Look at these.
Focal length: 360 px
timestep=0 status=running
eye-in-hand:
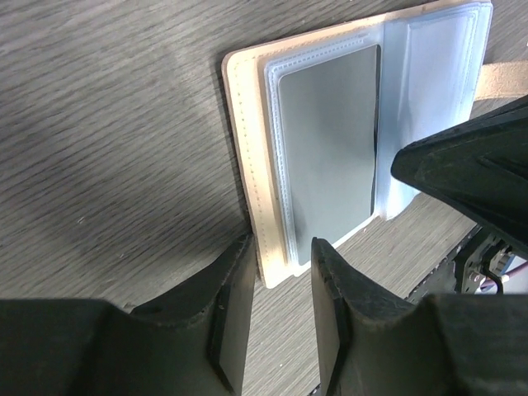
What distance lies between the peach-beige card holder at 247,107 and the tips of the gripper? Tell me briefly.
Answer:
Looks like 5.8 centimetres.
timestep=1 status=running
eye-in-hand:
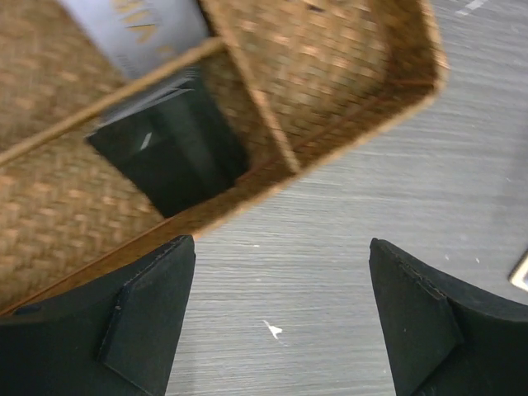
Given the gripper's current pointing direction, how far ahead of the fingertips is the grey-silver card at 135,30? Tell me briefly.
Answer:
10.4 centimetres forward.
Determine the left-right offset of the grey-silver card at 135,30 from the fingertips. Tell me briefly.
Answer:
About 7.5 centimetres left, I think.
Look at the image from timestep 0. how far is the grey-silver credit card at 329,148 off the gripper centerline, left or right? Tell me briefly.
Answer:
Looks like 2.1 centimetres right.
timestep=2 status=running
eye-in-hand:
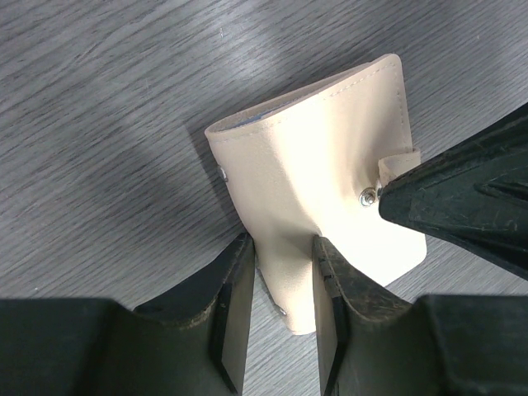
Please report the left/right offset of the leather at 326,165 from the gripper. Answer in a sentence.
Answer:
That's 1.8 centimetres right.
